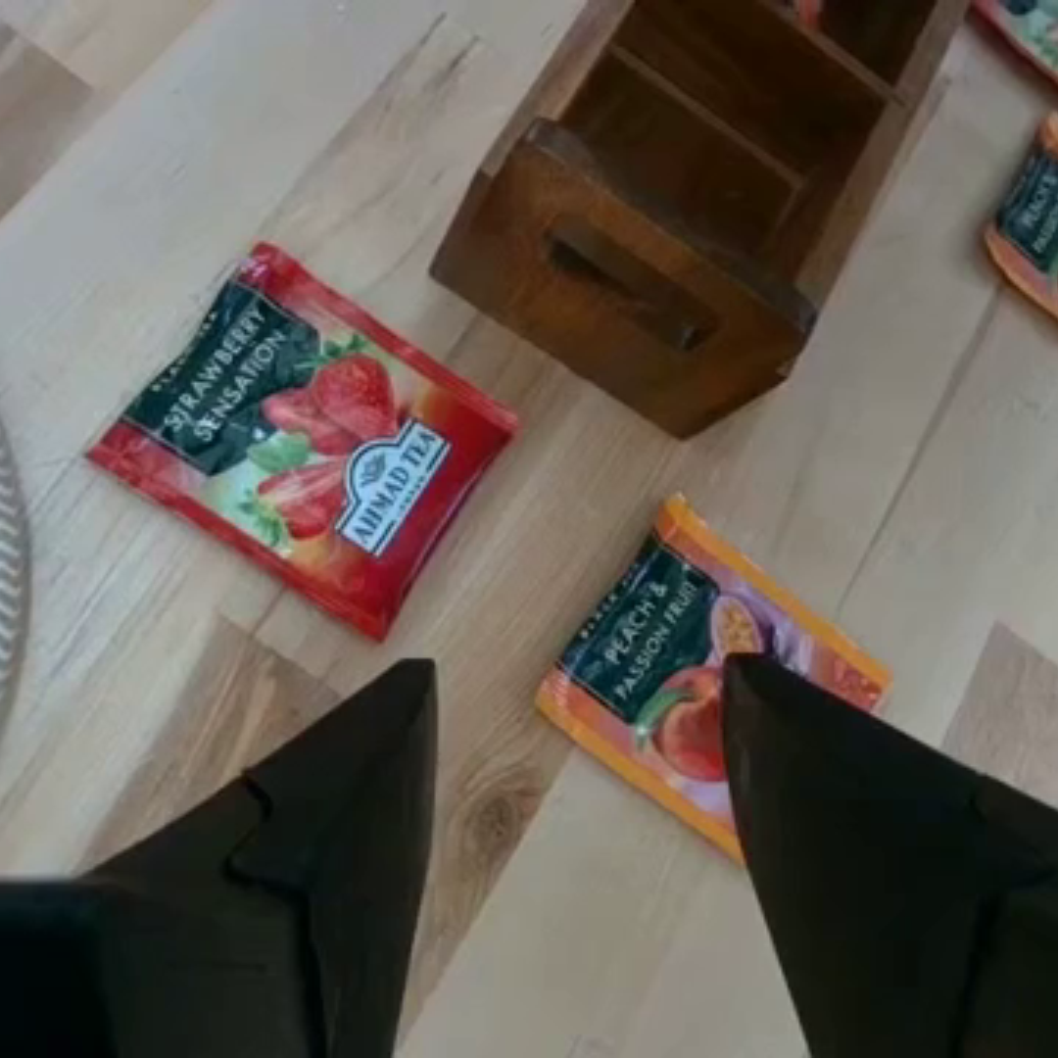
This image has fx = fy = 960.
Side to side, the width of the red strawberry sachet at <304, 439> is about 71 millimetres.
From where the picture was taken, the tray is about 196 millimetres away.
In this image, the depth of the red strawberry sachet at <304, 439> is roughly 215 millimetres.
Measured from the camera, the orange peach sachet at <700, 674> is 232 millimetres away.
